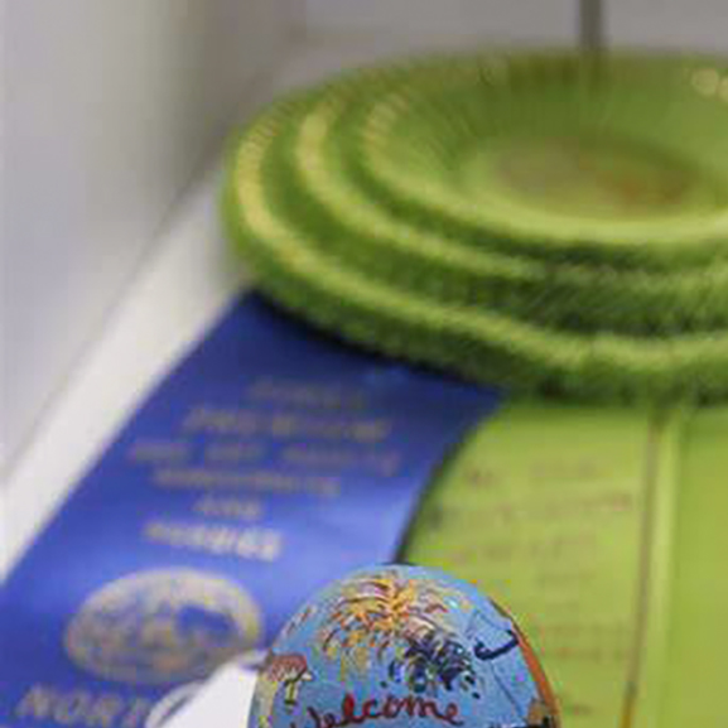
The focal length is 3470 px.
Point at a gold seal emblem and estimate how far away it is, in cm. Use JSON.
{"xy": [162, 627], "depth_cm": 58.2}
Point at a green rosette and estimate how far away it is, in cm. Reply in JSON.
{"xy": [598, 220], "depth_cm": 69.7}
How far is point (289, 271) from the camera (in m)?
0.671
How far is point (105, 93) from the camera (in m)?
0.662
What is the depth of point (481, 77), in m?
0.749
